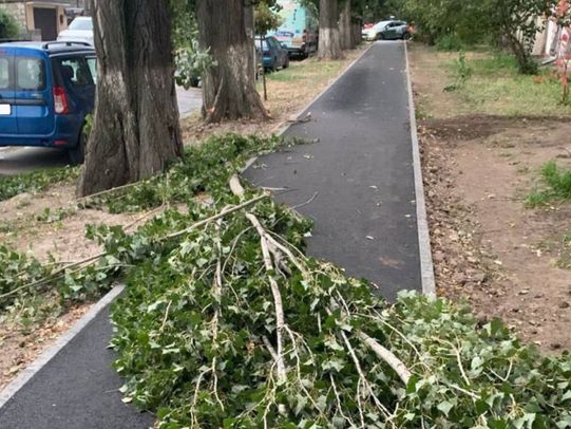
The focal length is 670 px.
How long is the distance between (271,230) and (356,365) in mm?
2334

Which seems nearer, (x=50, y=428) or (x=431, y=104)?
(x=50, y=428)

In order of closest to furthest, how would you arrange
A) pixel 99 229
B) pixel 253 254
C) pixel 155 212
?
pixel 253 254, pixel 99 229, pixel 155 212

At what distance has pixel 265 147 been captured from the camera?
33.1 feet

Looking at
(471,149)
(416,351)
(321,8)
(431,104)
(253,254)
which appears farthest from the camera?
(321,8)

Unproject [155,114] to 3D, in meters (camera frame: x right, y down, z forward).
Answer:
(-1.62, -1.24, 8.28)

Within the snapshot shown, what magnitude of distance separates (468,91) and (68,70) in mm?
11421

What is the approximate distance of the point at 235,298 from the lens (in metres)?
4.11

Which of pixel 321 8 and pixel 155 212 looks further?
pixel 321 8

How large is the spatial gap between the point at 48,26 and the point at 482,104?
3239 centimetres

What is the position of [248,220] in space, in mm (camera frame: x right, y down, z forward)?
(-300, 47, 5400)

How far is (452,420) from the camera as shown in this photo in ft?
9.77

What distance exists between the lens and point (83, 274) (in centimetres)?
530

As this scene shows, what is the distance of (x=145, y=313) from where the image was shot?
4.16 metres

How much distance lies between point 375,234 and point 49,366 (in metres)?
3.30

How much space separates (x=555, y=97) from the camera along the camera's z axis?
15344 millimetres

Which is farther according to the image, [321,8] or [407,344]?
[321,8]

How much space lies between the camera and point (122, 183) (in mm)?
8248

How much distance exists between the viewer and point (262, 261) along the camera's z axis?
15.1ft

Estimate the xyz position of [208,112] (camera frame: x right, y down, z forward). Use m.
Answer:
(-1.53, -2.03, 13.23)

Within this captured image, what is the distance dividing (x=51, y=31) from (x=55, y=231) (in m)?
37.5

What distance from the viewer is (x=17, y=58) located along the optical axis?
9.73m

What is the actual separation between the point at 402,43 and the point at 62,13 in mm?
22128
